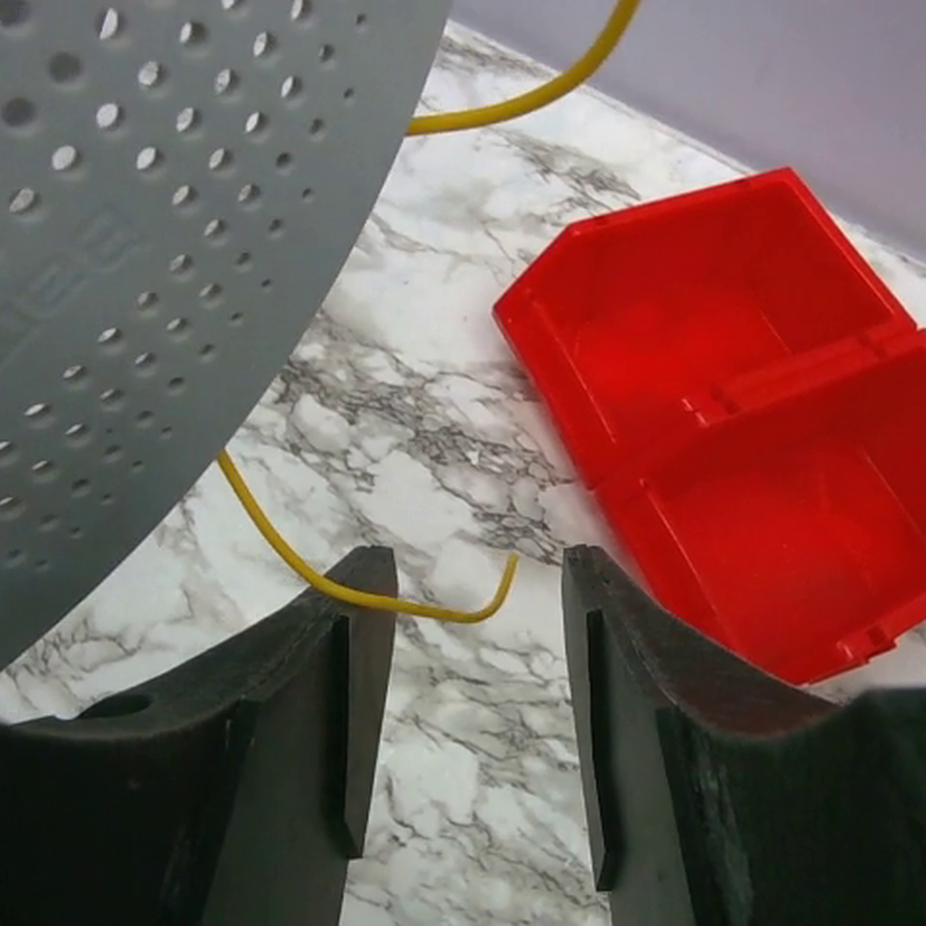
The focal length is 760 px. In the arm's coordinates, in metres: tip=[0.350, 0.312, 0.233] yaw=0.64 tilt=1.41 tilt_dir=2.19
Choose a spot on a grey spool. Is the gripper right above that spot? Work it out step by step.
Grey spool: pixel (43, 303)
Spot straight below the gripper: (444, 762)
Offset right in the image ≈ -0.042 m
Offset up in the image ≈ -0.016 m, ignoring height (the point only appears above the landing spot because of the viewpoint)
Image right, in the arm's axes = (cos(yaw), sin(yaw)) = (cos(0.64), sin(0.64)) = (0.802, 0.597)
Image up, in the arm's axes = (-sin(yaw), cos(yaw)) = (-0.597, 0.802)
Move = offset right * image right + offset up * image up = -0.042 * (0.802, 0.597) + (-0.016) * (-0.597, 0.802) = (-0.024, -0.038) m
Target = tip + move = (0.350, 0.312) + (-0.024, -0.038) = (0.326, 0.274) m
Length of the move = sqrt((-0.024)^2 + (-0.038)^2) = 0.045 m
Lined up (within 0.02 m)? 0.045 >= 0.02, so no
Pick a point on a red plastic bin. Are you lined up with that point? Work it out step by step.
Red plastic bin: pixel (809, 487)
Spot straight below the gripper: (444, 762)
Offset right in the image ≈ 0.194 m
Offset up in the image ≈ 0.143 m
Image right, in the arm's axes = (cos(yaw), sin(yaw)) = (cos(0.64), sin(0.64)) = (0.802, 0.597)
Image up, in the arm's axes = (-sin(yaw), cos(yaw)) = (-0.597, 0.802)
Move = offset right * image right + offset up * image up = 0.194 * (0.802, 0.597) + 0.143 * (-0.597, 0.802) = (0.070, 0.231) m
Target = tip + move = (0.350, 0.312) + (0.070, 0.231) = (0.420, 0.543) m
Length of the move = sqrt(0.070^2 + 0.231^2) = 0.241 m
Lined up (within 0.02 m)? 0.241 >= 0.02, so no
